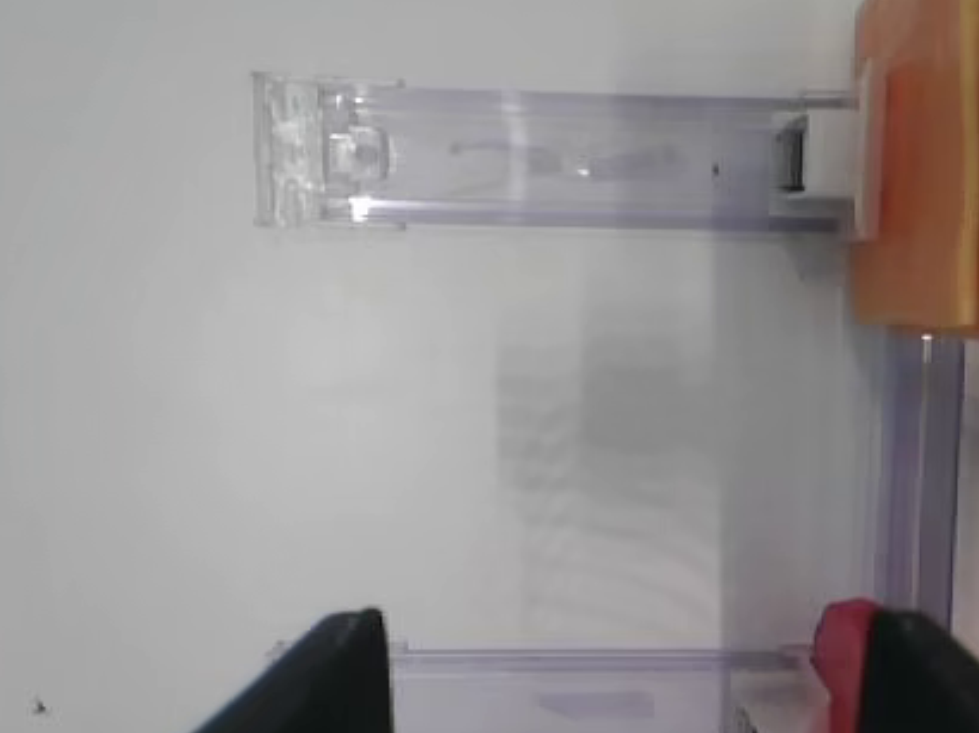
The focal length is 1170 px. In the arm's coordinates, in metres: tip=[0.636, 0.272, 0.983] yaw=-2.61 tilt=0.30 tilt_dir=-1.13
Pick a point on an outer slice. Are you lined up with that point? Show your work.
Outer slice: pixel (920, 15)
Going straight down, the gripper lands at: (595, 437)
Offset right in the picture ≈ 0.067 m
Offset up in the picture ≈ 0.095 m
Picture right, in the arm's axes = (cos(yaw), sin(yaw)) = (cos(-2.61), sin(-2.61)) = (-0.862, -0.507)
Picture up, in the arm's axes = (-sin(yaw), cos(yaw)) = (0.507, -0.862)
Move = offset right × picture right + offset up × picture up = 0.067 × (-0.862, -0.507) + 0.095 × (0.507, -0.862) = (-0.010, -0.116) m
Target = tip + move = (0.636, 0.272) + (-0.010, -0.116) = (0.626, 0.156) m
Length of the move = √((-0.010)² + (-0.116)²) = 0.116 m
Lined up (within 0.02 m)? 0.116 ≥ 0.02, so no
